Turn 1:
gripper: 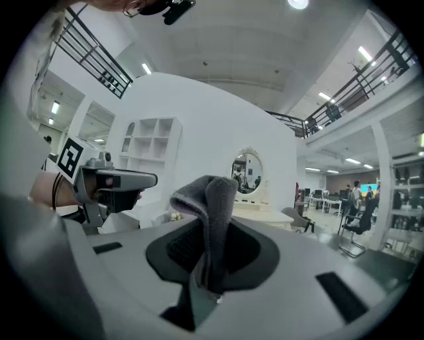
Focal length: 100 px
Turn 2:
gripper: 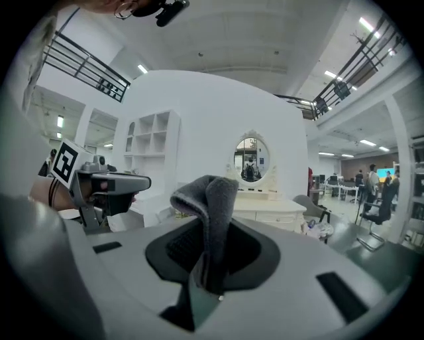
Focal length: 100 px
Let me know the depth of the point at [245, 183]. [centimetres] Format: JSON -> {"value_cm": 117}
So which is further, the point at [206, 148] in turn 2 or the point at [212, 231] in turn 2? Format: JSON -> {"value": "point at [206, 148] in turn 2"}
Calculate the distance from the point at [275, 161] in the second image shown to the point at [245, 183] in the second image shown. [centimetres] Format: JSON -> {"value_cm": 46}
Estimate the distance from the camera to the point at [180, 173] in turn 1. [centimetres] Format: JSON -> {"value_cm": 140}
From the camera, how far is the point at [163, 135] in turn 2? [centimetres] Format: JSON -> {"value_cm": 126}
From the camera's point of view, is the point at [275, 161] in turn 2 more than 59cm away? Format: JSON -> {"value": true}
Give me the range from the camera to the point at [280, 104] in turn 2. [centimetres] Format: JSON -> {"value_cm": 114}
